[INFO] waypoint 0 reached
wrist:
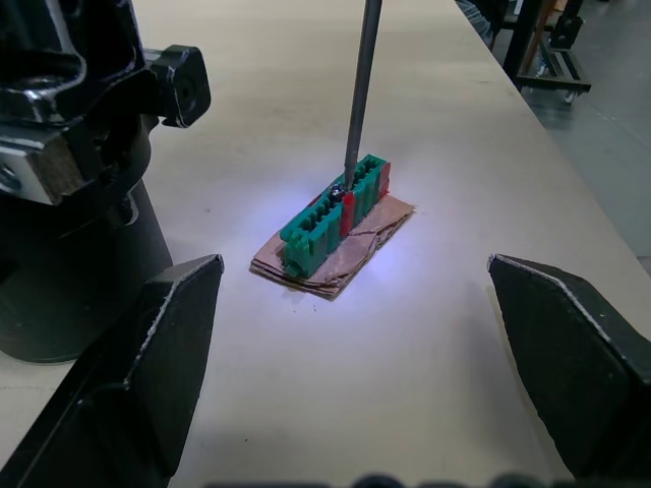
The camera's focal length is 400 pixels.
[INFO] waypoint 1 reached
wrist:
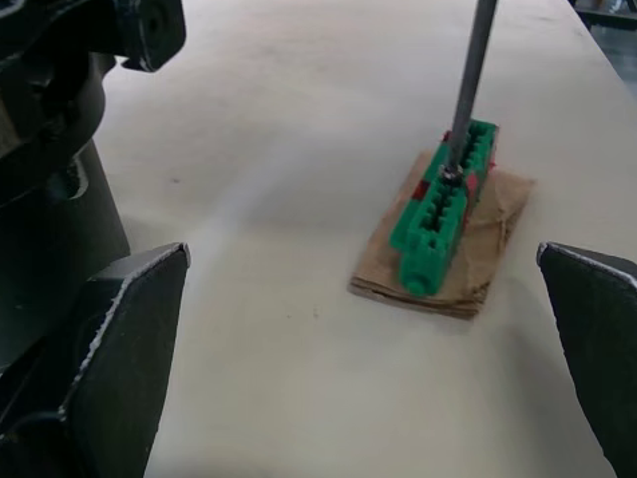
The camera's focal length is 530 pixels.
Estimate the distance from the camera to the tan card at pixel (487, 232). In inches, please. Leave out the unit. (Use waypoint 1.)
4.8
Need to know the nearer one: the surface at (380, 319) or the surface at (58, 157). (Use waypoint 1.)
surface at (58, 157)
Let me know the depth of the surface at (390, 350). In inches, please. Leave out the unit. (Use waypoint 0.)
3.9
